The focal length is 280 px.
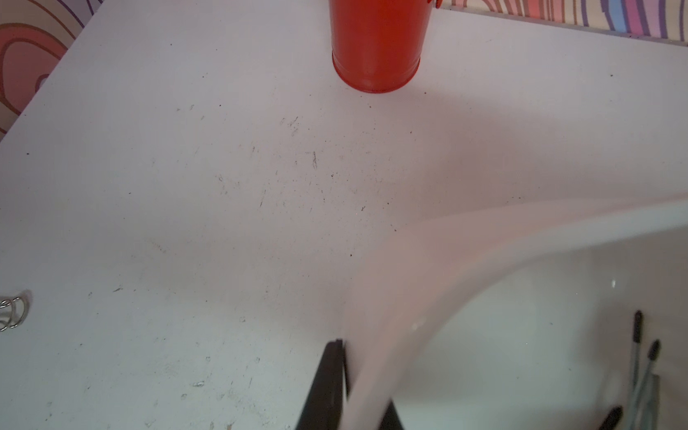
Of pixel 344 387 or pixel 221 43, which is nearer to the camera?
pixel 344 387

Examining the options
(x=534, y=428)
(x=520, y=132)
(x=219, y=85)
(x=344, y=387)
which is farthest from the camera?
(x=219, y=85)

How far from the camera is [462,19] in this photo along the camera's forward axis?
29.9cm

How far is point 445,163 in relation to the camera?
0.246 m

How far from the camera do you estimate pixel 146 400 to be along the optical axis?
19.9cm

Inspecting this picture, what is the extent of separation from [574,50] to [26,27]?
1.999 ft

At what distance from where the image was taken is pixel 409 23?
0.213 meters

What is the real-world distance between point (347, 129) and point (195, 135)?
5.77 inches

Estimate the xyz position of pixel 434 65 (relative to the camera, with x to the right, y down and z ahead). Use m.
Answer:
(0.093, -0.145, 0.281)

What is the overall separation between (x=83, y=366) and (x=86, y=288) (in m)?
0.053

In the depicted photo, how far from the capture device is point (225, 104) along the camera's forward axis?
274 millimetres

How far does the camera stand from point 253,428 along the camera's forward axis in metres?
0.191

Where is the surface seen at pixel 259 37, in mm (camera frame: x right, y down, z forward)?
(-94, -185, 300)

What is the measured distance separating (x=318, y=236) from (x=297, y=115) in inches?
4.59

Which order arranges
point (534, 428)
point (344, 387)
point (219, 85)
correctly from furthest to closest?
point (219, 85) → point (534, 428) → point (344, 387)

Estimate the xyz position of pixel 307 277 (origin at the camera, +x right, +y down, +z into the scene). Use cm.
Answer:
(-2.9, 4.6, 22.0)

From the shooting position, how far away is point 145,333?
0.694 feet

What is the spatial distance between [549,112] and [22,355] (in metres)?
0.478

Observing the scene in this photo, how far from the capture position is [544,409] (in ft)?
0.593

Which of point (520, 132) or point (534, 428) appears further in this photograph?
point (520, 132)

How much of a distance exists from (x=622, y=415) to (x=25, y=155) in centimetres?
51.7

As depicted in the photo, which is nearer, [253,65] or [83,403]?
[83,403]

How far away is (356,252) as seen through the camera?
22.5 centimetres
